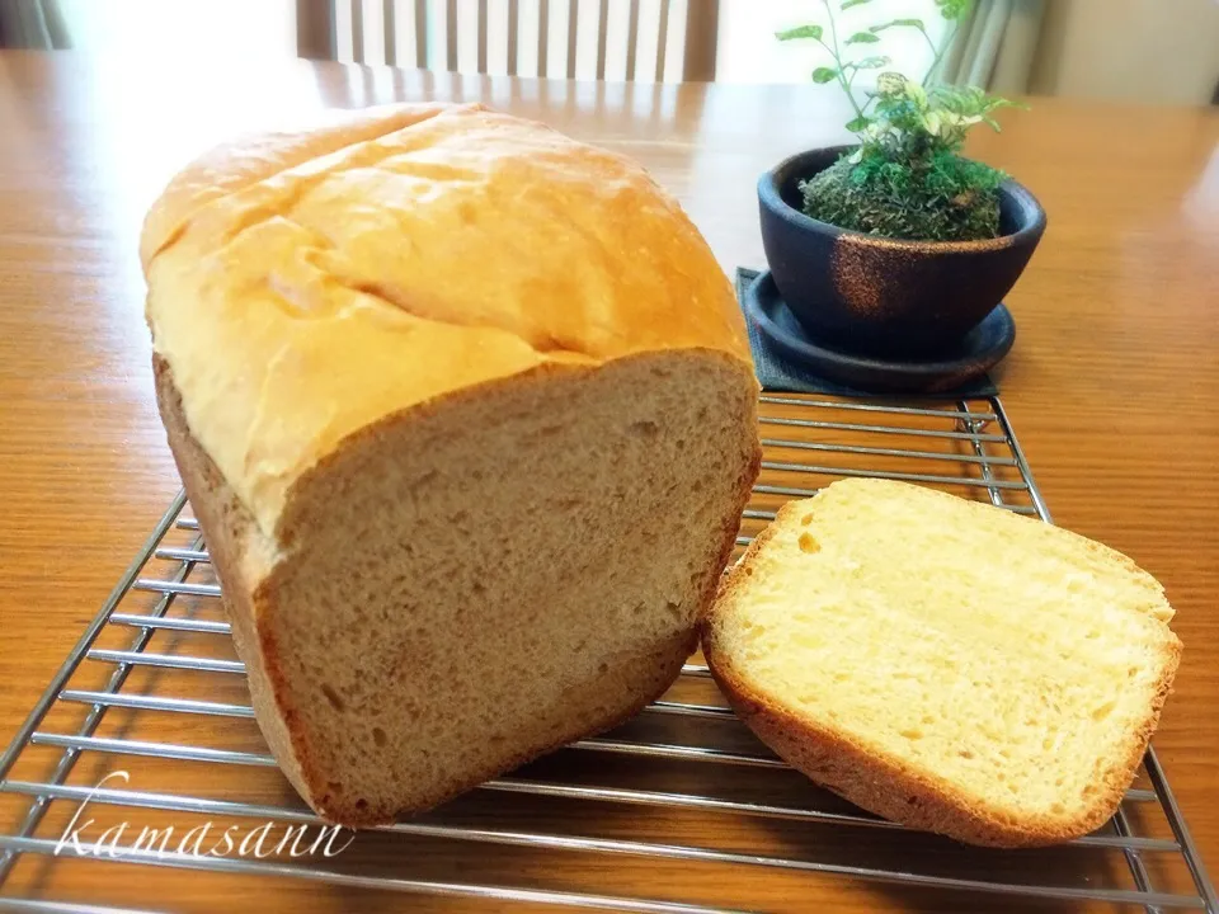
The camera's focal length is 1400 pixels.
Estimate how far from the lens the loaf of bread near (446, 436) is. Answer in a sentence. It's about 11.5 in away.
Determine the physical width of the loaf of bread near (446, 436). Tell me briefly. 5.2 in
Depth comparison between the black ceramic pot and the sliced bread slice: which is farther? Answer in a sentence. That would be the black ceramic pot.
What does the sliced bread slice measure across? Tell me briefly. About 4.6 in across.
